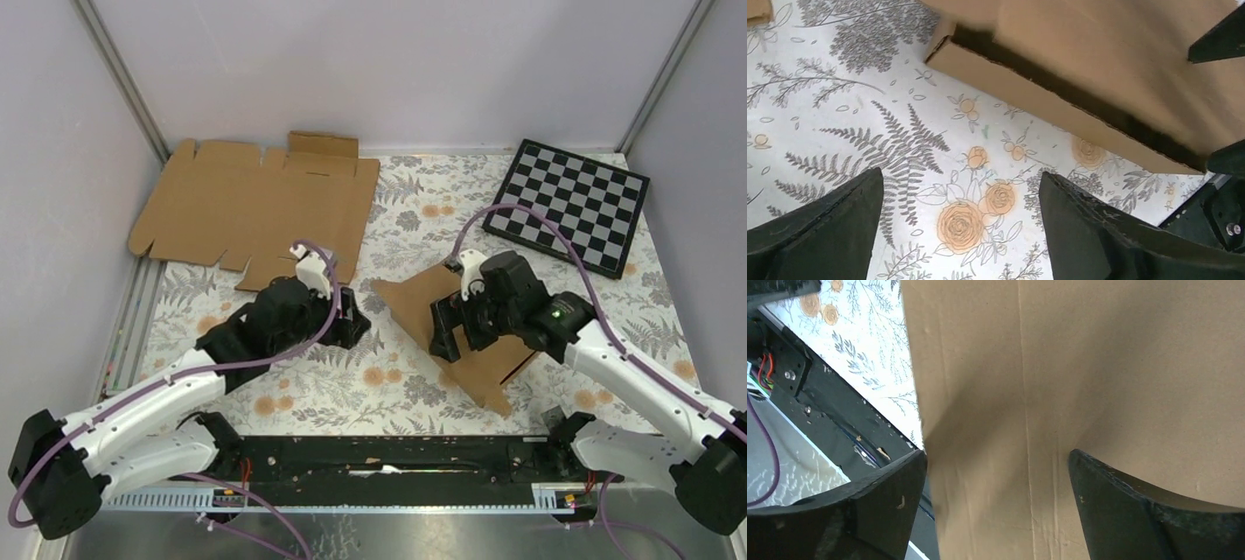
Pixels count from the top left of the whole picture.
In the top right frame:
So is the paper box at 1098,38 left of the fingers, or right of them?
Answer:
Right
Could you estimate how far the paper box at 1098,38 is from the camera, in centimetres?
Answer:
21.1cm
